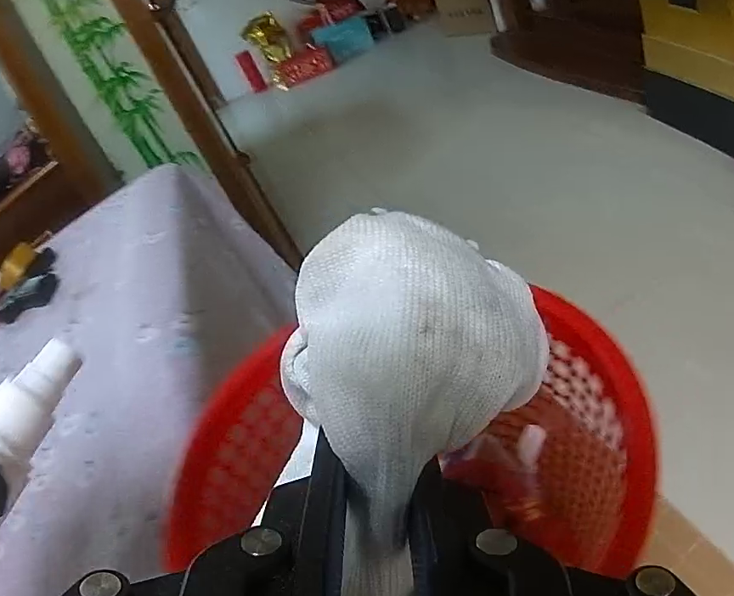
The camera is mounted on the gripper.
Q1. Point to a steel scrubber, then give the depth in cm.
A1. I don't see a steel scrubber.

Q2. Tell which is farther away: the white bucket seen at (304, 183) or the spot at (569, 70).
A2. I can't see the white bucket here.

